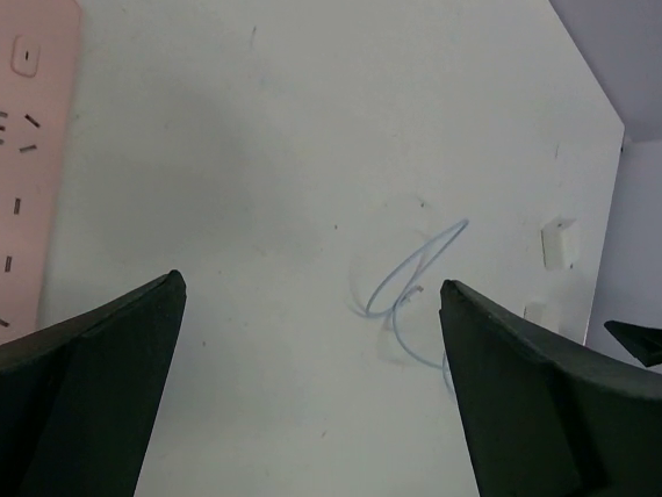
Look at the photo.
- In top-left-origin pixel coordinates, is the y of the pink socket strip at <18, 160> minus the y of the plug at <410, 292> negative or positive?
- Negative
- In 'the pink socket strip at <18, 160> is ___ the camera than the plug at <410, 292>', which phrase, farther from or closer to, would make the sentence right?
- Closer to
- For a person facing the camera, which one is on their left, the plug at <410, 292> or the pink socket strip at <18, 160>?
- The plug
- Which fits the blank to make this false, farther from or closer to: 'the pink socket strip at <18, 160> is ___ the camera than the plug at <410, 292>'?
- Farther from
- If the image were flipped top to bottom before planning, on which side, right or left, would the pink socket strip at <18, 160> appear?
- Left
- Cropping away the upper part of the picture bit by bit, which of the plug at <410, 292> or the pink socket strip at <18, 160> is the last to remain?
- The plug
